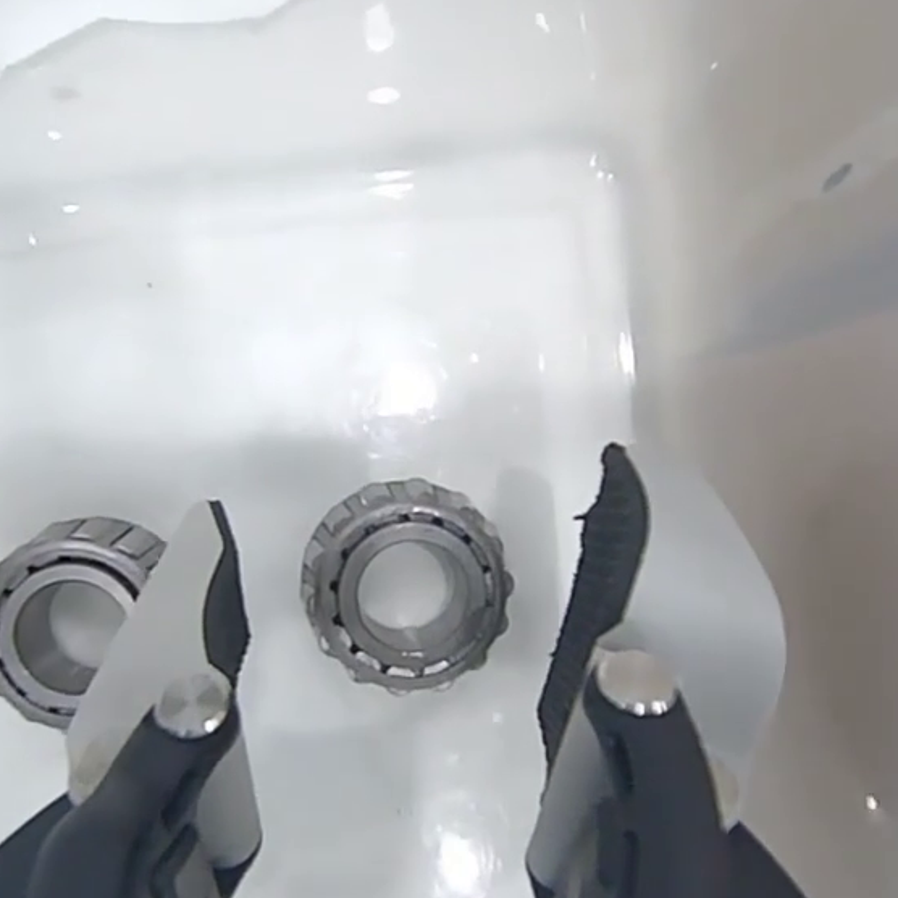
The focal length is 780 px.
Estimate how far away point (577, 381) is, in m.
0.146
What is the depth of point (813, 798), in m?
0.110
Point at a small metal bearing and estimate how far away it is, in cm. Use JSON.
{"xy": [54, 603], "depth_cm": 13.6}
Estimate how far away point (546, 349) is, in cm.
14.5
